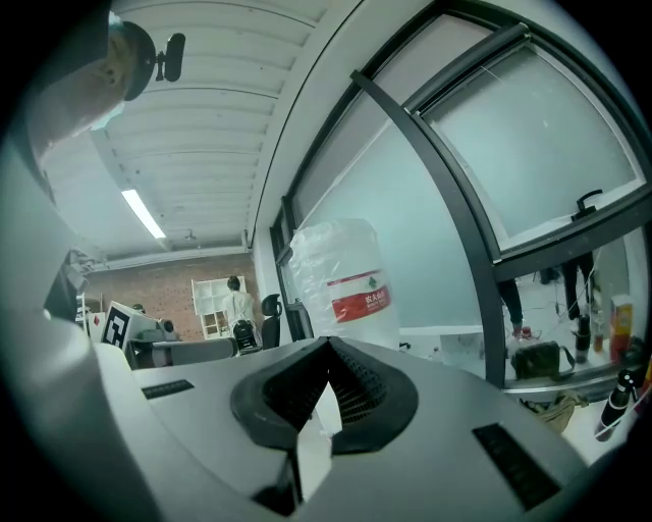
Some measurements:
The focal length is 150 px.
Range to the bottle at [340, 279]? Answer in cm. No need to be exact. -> 36 cm
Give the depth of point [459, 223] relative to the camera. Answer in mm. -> 486 mm
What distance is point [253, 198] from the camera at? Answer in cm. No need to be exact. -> 233 cm
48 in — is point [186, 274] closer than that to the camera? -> no
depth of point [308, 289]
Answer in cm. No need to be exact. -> 40 cm
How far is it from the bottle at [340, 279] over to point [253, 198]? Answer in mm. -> 2605 mm
